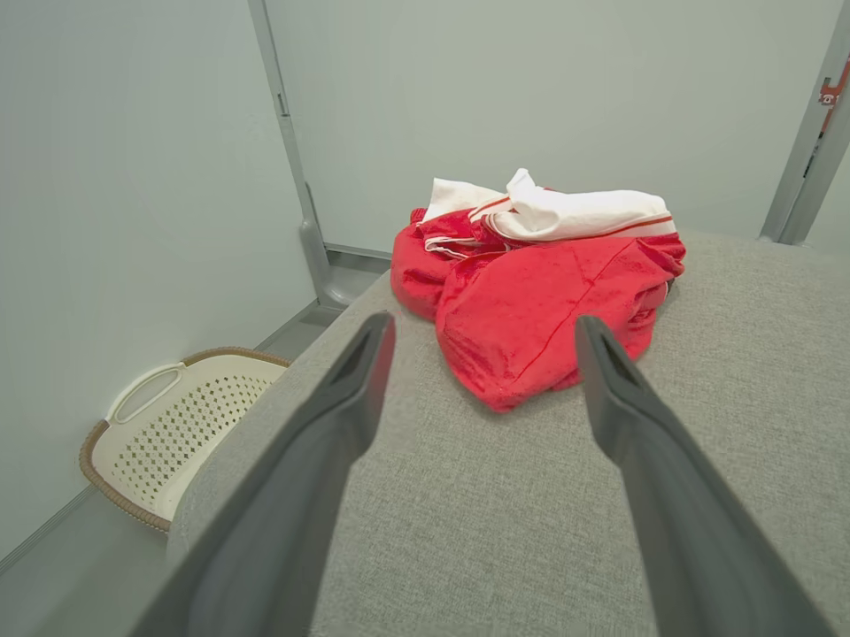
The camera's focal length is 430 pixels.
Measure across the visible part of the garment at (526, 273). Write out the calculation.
Physical size ≈ 21.7 cm
Edge pixels: (421, 316), (671, 214)
Size in the image = sqrt((671 - 421)^2 + (316 - 214)^2) = 270 px
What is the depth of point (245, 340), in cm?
71.8
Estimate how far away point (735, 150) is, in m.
0.692
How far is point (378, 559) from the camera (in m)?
0.224
